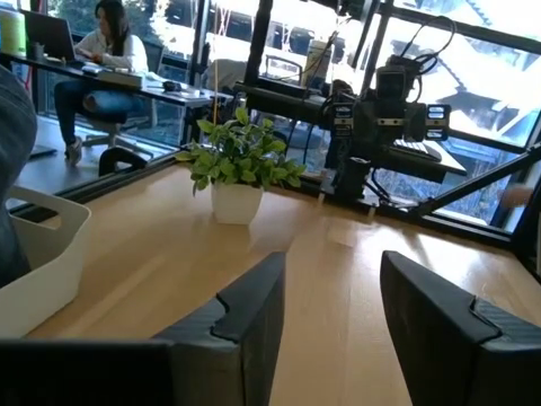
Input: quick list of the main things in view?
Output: potted plant, wooden table, white bin, robot arm, people, desk, windows
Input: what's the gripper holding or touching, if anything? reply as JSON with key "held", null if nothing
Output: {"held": null}
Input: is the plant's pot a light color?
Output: yes, it's white
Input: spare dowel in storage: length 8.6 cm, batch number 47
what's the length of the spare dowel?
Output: The spare dowel is 8.6 cm long.
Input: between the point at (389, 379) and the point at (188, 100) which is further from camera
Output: The point at (188, 100), I'd say.
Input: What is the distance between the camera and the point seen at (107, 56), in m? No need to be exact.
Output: About 2.8m.
